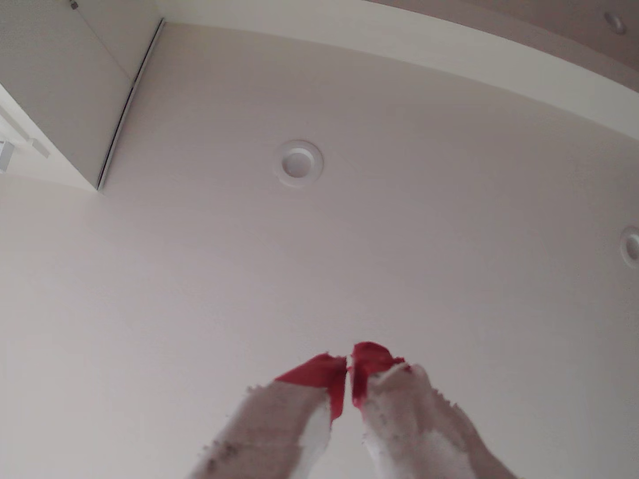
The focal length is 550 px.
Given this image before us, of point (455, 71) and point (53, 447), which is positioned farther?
point (455, 71)

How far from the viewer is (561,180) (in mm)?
1454

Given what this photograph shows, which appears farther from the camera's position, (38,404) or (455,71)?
(455,71)

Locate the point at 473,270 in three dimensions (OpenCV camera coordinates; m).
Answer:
(0.403, 0.080, 1.389)

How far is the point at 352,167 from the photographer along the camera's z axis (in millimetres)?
1430

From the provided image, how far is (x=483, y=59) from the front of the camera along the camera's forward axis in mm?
1415

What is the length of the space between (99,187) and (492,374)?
3.841ft

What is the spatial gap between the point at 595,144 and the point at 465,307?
693 mm

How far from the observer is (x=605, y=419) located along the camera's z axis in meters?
1.31

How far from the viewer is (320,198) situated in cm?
140.9

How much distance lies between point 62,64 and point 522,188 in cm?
121.3

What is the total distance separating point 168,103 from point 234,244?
45.3 centimetres

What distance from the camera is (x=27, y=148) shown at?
109.3 centimetres

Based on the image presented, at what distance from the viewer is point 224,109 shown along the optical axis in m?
1.45

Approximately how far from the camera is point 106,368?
4.282 feet

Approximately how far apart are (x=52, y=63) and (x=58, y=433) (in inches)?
38.23

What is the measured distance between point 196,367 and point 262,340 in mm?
181

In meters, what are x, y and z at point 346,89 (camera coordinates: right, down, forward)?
(0.077, -0.417, 1.475)

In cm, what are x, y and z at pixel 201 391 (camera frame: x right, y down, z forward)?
(-29.3, 38.2, 130.3)

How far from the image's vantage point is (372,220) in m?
1.40
